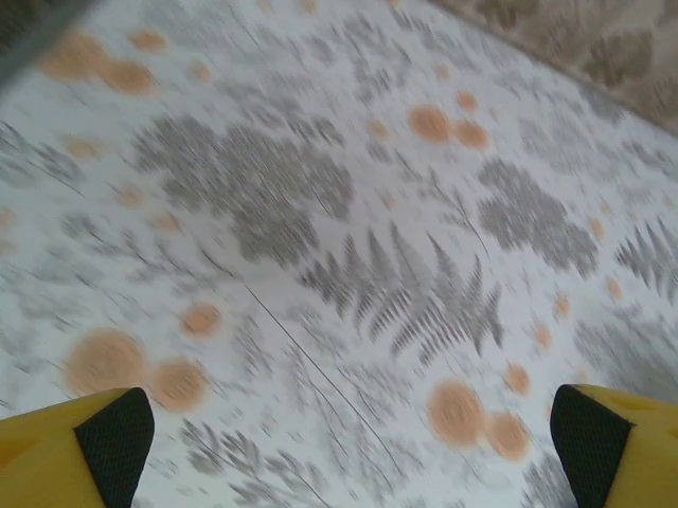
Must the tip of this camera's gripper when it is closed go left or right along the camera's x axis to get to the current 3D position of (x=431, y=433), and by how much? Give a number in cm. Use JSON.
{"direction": "right", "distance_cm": 5.5}

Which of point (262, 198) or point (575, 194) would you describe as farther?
point (575, 194)

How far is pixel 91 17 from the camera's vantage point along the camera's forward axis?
30.7 cm

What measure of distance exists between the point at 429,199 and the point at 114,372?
248 millimetres

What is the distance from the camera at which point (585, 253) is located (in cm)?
35.8

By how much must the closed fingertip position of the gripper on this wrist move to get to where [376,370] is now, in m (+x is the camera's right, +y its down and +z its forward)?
(0.020, 0.041, 0.175)

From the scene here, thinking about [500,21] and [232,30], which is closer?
[232,30]

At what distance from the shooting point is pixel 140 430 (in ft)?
0.294

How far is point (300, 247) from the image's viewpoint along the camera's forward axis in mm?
285

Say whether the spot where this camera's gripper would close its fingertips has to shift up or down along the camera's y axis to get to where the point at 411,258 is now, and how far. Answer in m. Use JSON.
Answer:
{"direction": "up", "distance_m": 0.031}

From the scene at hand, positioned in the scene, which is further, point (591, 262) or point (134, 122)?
point (591, 262)

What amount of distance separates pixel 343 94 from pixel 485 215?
15.6 centimetres

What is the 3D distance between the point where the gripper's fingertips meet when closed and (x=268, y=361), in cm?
16.8

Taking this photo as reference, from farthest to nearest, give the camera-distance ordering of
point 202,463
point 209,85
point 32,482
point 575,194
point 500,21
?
1. point 500,21
2. point 575,194
3. point 209,85
4. point 202,463
5. point 32,482

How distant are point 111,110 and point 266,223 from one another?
133 mm

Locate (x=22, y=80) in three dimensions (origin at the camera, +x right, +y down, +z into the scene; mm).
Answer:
(-214, -117, 274)

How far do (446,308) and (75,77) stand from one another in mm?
309

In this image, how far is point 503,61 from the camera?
0.425m

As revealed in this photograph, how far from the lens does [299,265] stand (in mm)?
280

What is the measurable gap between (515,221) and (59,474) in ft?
1.140

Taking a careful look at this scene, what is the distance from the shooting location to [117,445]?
3.20 inches

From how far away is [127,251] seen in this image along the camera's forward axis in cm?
25.2

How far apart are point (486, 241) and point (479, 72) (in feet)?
0.618

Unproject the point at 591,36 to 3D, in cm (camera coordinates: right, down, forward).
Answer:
(26.6, -23.3, 43.6)

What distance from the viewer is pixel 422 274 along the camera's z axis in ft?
0.998

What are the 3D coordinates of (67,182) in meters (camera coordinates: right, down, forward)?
(-0.173, -0.045, 0.257)

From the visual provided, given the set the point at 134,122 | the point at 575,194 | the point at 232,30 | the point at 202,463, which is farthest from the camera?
the point at 575,194
